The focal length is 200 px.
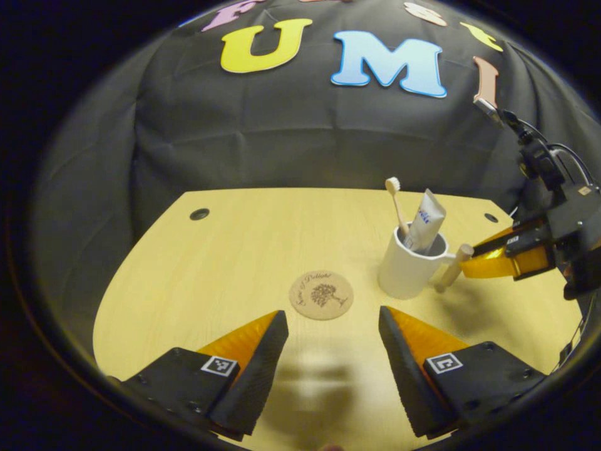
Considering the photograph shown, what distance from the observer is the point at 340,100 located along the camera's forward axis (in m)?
0.463

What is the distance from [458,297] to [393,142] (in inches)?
20.60

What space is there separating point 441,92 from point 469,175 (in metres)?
0.376

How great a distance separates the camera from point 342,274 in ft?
1.008

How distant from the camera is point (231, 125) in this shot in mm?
526

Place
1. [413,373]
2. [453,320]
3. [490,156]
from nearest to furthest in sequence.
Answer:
[413,373] → [453,320] → [490,156]

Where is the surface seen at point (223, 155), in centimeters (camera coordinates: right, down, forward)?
(-25.8, -25.8, 58.7)

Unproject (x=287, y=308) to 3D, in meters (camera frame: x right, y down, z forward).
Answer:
(-0.022, 0.132, 0.262)

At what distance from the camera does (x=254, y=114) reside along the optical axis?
512 millimetres

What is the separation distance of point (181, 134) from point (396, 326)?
2.509 ft

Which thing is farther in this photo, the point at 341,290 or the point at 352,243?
the point at 352,243

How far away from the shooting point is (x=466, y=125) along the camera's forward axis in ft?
1.399

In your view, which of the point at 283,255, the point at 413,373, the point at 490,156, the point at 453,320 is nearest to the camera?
the point at 413,373

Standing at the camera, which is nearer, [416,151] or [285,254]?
[285,254]

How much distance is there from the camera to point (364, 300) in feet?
0.867

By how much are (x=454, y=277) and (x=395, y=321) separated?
0.202 metres

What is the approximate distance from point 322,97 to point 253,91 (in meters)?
0.206

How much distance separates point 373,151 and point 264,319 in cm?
59.6

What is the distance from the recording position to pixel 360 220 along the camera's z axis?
42.8 centimetres

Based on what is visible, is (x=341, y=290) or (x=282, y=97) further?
(x=282, y=97)

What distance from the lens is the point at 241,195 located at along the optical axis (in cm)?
54.0

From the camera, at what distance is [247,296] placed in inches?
10.98

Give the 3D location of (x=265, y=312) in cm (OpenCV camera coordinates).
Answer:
(-5.3, 13.7, 25.7)
